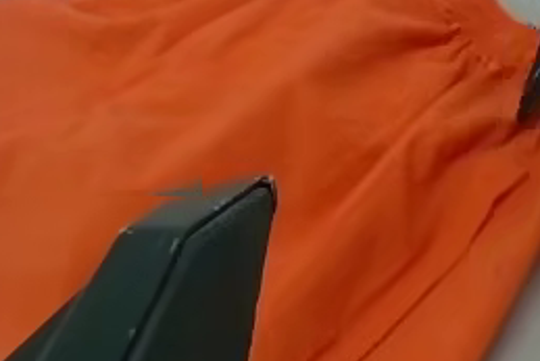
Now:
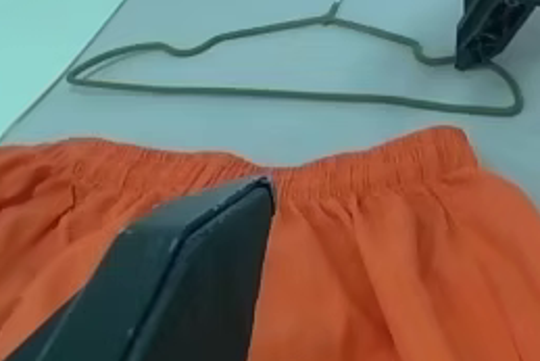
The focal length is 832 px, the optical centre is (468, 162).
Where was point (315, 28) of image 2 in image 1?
out of view
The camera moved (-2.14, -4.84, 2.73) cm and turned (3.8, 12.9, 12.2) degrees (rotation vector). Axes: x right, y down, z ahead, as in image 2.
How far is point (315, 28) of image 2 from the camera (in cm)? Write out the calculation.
Match in image 1: out of view, so can't triangulate
Depth ~ 53.6 cm
